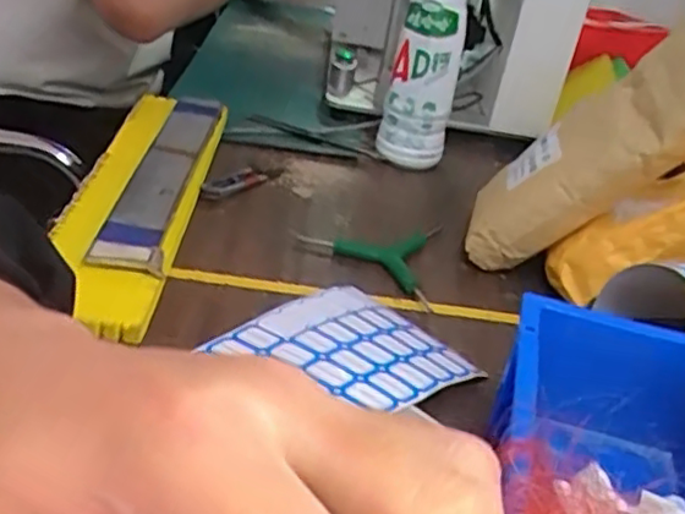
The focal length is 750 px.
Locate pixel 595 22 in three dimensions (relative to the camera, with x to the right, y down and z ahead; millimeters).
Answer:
(344, -319, 1006)

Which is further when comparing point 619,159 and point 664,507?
point 619,159

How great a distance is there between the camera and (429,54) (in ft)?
2.216

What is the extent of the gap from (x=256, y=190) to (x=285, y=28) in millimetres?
541

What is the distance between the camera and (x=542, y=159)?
58.9 centimetres

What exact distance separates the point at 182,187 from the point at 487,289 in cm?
24.9

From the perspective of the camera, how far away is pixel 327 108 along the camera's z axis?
0.816m

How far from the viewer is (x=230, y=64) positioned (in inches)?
36.49

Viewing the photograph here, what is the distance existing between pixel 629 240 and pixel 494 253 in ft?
0.329

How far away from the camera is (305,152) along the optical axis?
728 millimetres

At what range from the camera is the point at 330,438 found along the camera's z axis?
0.421 feet

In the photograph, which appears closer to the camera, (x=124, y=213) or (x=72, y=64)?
(x=124, y=213)

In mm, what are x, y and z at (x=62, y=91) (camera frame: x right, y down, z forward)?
(-313, -186, 856)

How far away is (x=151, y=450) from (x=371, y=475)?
0.114ft

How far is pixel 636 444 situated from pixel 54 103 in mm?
703

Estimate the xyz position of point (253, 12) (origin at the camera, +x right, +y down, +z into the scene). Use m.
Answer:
(-0.135, -0.373, 1.152)

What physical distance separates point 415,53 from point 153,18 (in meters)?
0.239

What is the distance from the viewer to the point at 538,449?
0.313m

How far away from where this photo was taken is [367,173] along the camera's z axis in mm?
726

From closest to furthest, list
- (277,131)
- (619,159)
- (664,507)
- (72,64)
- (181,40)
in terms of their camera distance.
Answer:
(664,507), (619,159), (277,131), (72,64), (181,40)

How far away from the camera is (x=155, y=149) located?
23.83 inches

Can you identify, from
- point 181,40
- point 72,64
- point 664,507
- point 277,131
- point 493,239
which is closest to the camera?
point 664,507

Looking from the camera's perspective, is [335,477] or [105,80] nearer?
[335,477]
